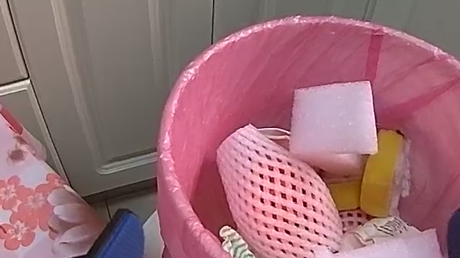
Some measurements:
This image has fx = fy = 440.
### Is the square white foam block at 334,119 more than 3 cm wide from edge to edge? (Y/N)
Y

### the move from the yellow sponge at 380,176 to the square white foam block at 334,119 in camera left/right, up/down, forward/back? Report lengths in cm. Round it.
left: 4 cm; up: 5 cm; back: 3 cm

